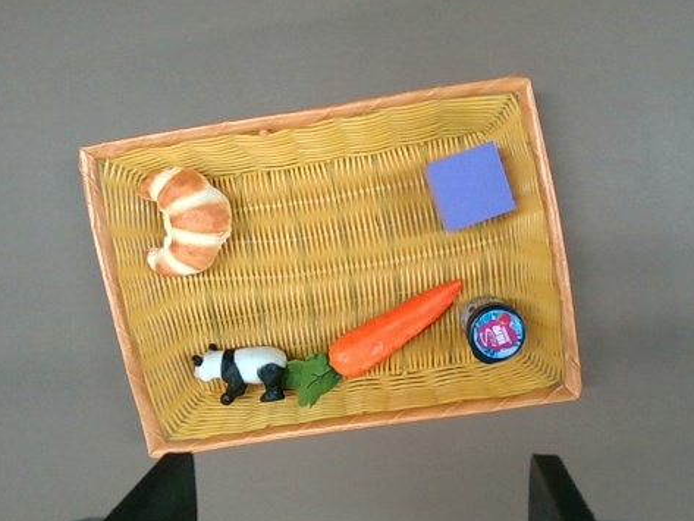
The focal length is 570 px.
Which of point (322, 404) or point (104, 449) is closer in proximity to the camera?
point (322, 404)

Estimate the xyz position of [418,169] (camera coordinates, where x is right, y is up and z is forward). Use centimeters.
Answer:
(6.9, 8.6, 53.9)

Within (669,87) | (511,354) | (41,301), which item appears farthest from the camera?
(41,301)

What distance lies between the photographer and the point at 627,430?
0.539m

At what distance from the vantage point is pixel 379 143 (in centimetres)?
52.7

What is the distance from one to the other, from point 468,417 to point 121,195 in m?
0.390

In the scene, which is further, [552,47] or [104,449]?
[104,449]

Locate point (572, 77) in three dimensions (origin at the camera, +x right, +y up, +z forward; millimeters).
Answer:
(213, 173, 522)

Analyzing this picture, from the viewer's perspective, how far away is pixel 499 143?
510 mm

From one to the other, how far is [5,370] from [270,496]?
0.298m

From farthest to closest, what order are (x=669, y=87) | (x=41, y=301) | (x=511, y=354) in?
(x=41, y=301) > (x=669, y=87) > (x=511, y=354)

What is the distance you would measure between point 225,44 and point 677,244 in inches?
18.66

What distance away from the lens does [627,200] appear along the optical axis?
0.524m

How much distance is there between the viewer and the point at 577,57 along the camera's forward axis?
520 millimetres

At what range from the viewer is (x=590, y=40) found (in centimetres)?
51.7

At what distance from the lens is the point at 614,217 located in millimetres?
526

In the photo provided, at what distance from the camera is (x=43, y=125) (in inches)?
22.83

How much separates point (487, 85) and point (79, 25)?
39.3 centimetres

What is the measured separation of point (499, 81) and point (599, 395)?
0.317 meters

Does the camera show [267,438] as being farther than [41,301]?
No

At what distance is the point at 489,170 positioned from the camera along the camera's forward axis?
18.53 inches

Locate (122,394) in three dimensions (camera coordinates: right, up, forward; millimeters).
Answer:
(-226, -135, 592)

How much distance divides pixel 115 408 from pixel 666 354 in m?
0.555
